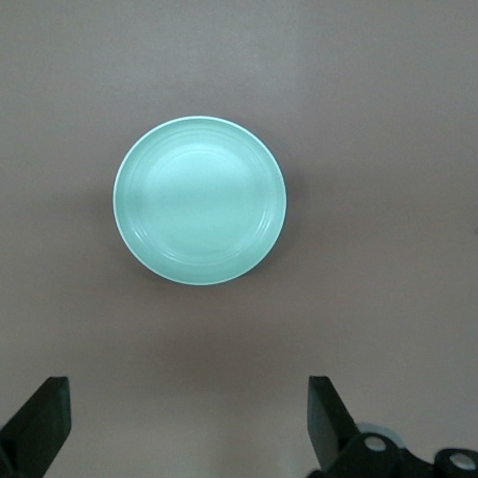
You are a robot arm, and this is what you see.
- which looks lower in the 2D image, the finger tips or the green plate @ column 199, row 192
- the finger tips
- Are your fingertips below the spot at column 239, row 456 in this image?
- no
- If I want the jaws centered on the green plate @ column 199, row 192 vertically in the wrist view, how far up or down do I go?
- up by 8.2 cm
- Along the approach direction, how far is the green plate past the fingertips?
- 32.5 cm
